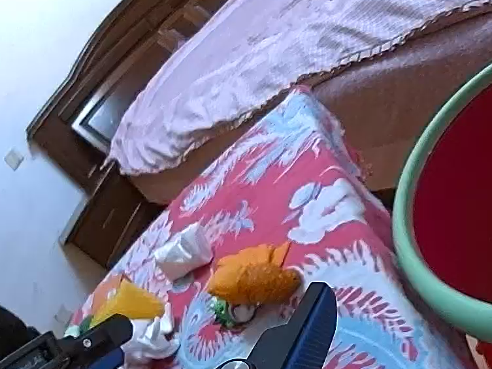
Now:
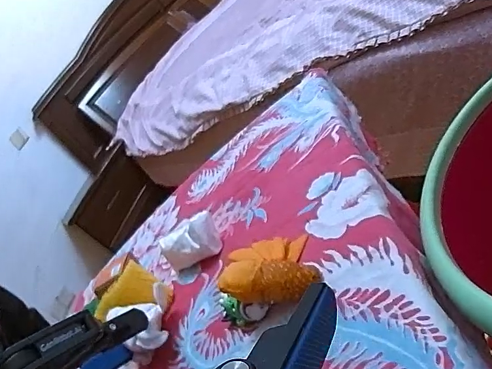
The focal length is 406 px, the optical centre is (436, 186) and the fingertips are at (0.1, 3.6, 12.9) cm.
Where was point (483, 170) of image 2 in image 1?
[455, 175]
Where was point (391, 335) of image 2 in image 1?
[363, 328]
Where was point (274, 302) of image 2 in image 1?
[260, 303]
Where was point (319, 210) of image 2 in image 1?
[301, 218]
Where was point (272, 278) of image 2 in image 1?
[257, 280]
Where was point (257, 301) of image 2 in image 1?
[243, 302]
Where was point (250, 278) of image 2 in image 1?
[236, 280]
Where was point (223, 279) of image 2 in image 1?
[212, 283]
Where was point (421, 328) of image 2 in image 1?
[389, 321]
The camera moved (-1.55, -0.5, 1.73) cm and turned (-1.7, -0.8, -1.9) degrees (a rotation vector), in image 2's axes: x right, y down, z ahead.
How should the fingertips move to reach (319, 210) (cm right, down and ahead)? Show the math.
Same point in image 1: (301, 218)
Lens distortion: too large to triangulate
Depth ≈ 27.5 cm
Right of the camera ≈ -8.1 cm
Down from the camera ≈ 1.7 cm
Offset = (right, down, depth) − fingertips = (-8.1, 1.7, 27.5) − (0.1, 3.6, 12.9) = (-8.2, -1.9, 14.6) cm
Between the fingers? no
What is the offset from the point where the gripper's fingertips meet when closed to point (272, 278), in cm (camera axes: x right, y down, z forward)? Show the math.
Same point in image 1: (257, 280)
Lens distortion: large, but it mostly cancels out here
Without the rotation = (257, 280) rotated by (1.7, 0.8, 1.9) degrees = (262, 261)
Shift in y = 261 − 278 = -17 px
Pixels from centre = 261 − 186 = 75 px
Depth = (focal length × move down − pixels from centre × move ahead) ÷ shift = (406 × (-0.5) − 75 × 1.73) ÷ (-17) = (-203 − 129.75) ÷ (-17) = -332.75 ÷ (-17) = 19.6 cm
Right of the camera ≈ -8.6 cm
Down from the camera ≈ 4.8 cm
Offset = (right, down, depth) − fingertips = (-8.6, 4.8, 19.6) − (0.1, 3.6, 12.9) = (-8.7, 1.2, 6.7) cm
Between the fingers? no
